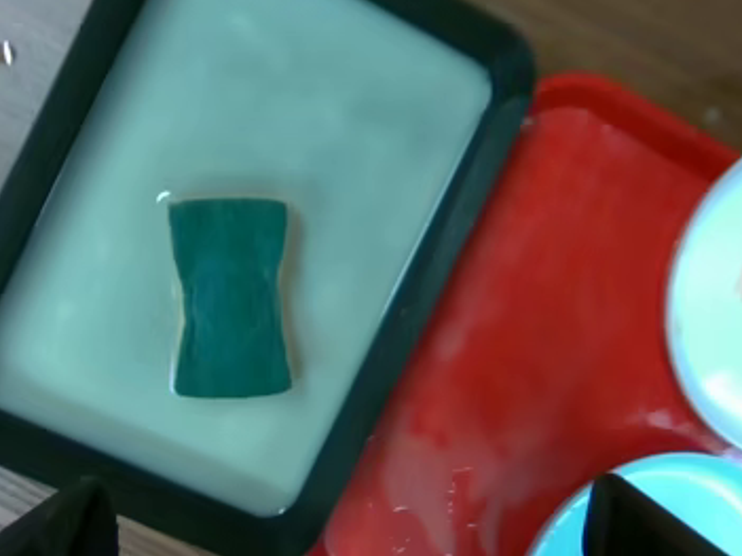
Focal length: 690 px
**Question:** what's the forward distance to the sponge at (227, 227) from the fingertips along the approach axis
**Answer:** 8.2 in

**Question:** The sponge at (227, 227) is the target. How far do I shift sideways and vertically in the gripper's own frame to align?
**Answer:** left: 2.2 in / down: 1.7 in

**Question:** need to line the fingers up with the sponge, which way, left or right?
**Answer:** left

